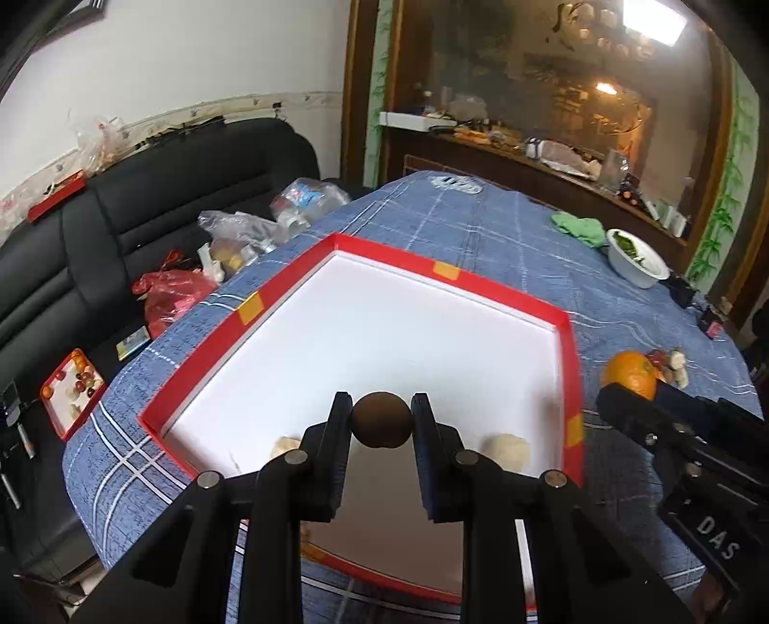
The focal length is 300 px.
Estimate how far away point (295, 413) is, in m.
0.182
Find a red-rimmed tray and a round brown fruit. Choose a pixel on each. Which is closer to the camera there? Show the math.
Red-rimmed tray: pixel (435, 269), depth ≈ 28.9 cm
Round brown fruit: pixel (382, 419), depth ≈ 10.5 cm
Comparison: 10.5 < 28.9
Answer: round brown fruit
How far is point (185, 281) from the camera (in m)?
0.580
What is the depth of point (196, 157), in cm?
75.4
